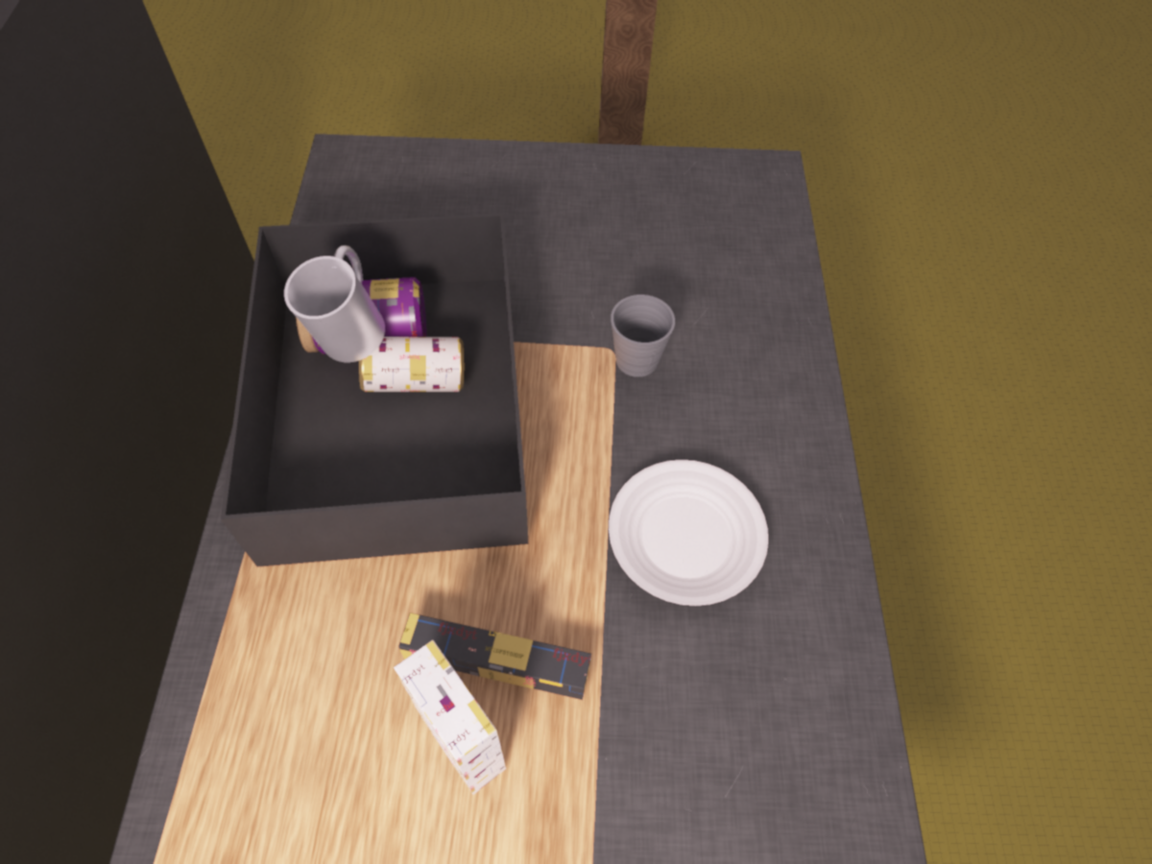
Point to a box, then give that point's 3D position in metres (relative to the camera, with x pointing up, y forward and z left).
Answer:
(452,716), at (-0.231, 0.681, 0.100)

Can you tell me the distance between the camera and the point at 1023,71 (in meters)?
2.428

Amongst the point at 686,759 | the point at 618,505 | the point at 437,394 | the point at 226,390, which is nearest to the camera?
the point at 686,759

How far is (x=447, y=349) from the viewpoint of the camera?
1002 mm

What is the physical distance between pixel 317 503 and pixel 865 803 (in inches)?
25.93

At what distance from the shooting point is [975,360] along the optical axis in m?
1.867

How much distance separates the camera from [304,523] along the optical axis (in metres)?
0.849

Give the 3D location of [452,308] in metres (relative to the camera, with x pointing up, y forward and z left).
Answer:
(0.165, 1.122, 0.165)

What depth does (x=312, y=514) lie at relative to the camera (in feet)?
2.735

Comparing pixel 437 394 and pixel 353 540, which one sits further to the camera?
pixel 437 394

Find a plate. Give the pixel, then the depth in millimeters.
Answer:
(688, 532), 956 millimeters

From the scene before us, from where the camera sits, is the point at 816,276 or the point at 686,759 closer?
the point at 686,759

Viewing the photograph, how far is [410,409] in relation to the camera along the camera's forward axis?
1036 mm

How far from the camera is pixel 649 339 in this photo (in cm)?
108.6

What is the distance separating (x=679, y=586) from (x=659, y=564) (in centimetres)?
3.5

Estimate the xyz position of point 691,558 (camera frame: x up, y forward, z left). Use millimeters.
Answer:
(-141, 940, -130)

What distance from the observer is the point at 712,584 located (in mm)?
917

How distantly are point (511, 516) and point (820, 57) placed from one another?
6.896 feet

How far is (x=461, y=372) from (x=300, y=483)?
226 mm
